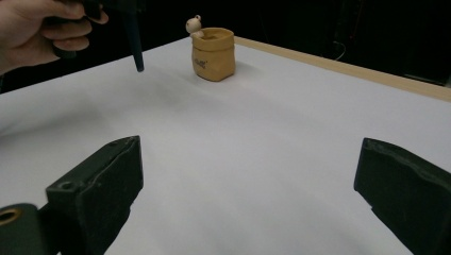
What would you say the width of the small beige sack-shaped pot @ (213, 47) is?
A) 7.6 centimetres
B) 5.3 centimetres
A
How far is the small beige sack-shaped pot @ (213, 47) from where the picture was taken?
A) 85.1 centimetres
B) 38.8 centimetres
B
